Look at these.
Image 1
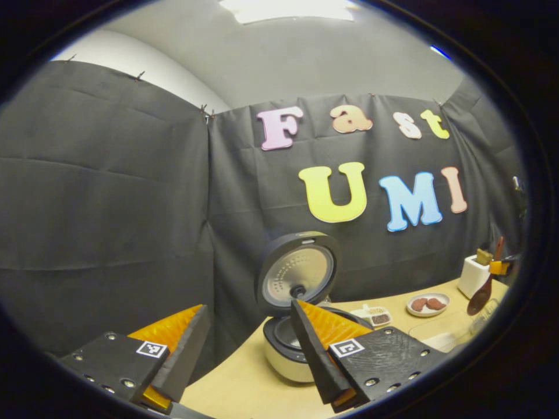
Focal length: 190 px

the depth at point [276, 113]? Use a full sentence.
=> The z-distance from the camera to point [276, 113] is 1103mm.
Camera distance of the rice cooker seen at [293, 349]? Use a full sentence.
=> From the lens, the rice cooker seen at [293, 349] is about 302mm away.
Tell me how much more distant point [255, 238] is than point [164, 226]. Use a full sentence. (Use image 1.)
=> With point [164, 226] set to zero depth, point [255, 238] sits at 262mm.
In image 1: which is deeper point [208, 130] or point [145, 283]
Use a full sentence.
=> Of point [208, 130] and point [145, 283], the camera is farther from point [208, 130].
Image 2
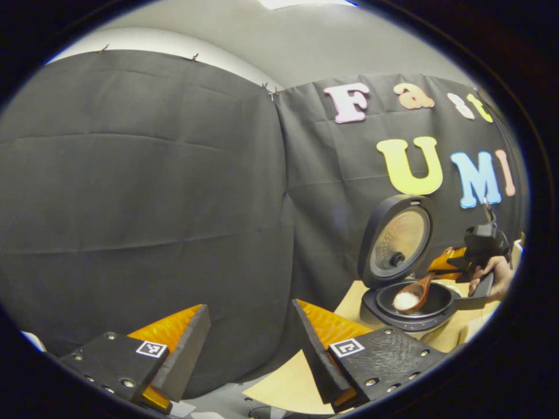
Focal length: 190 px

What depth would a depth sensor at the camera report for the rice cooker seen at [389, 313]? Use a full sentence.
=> The depth of the rice cooker seen at [389, 313] is 299mm.
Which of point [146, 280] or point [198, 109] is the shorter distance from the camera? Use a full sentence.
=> For point [146, 280] versus point [198, 109], closer to the camera is point [146, 280].
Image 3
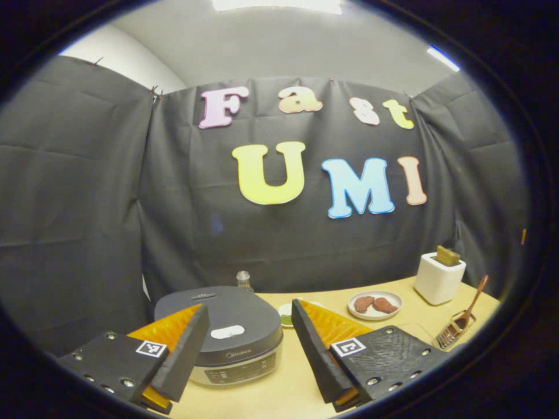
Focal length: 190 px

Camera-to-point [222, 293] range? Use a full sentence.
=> The range from the camera to point [222, 293] is 397mm.
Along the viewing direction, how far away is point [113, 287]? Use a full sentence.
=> The depth of point [113, 287] is 523mm.
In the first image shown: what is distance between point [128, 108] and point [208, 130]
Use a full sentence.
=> The vector from point [128, 108] to point [208, 130] has a length of 653mm.
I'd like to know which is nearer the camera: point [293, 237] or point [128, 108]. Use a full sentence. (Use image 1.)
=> Of point [128, 108] and point [293, 237], the one nearer the lens is point [293, 237].
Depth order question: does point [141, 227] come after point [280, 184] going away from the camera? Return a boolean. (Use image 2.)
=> false
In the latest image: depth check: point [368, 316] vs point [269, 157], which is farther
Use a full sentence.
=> Checking point [368, 316] against point [269, 157], the farther from the camera turns out to be point [269, 157].
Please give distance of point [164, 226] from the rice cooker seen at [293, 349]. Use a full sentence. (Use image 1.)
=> The actual distance between point [164, 226] and the rice cooker seen at [293, 349] is close to 744mm.
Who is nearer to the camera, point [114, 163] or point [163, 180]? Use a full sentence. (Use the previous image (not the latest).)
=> Looking at point [114, 163] and point [163, 180], what sits nearer the lens is point [114, 163].
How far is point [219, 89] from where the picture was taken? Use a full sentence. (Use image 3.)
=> From the lens, point [219, 89] is about 929mm away.
